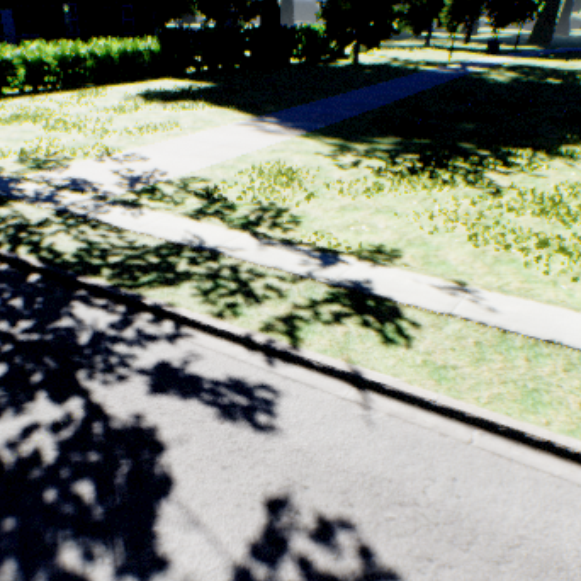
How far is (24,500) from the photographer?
164 inches

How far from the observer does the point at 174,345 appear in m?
6.72

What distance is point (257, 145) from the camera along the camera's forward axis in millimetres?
17953

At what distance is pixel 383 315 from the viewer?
766 centimetres

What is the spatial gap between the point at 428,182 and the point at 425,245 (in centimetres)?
426

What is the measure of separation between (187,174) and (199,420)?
10103mm

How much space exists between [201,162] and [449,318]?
32.6ft

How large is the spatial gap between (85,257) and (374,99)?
74.3ft

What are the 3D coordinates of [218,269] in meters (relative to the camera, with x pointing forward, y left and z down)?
(8.72, 1.17, -0.30)

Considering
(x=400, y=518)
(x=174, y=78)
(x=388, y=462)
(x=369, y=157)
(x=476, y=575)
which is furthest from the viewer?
(x=174, y=78)

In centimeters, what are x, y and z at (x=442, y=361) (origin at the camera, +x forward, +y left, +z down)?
(667, -177, 87)

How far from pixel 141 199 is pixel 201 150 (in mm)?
5219

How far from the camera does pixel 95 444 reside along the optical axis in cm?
491

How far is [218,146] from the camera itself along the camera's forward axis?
57.4ft

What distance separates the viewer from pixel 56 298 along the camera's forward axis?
7674 mm

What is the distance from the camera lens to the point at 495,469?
5.15 m

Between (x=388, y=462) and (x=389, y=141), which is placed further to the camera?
(x=389, y=141)

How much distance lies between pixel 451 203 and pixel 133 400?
9658 millimetres

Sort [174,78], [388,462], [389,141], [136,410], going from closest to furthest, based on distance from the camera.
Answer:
[388,462], [136,410], [389,141], [174,78]

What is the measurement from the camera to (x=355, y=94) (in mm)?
30207

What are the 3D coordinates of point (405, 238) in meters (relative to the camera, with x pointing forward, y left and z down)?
(10.86, -2.08, -0.88)

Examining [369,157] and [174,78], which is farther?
[174,78]

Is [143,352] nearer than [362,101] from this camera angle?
Yes
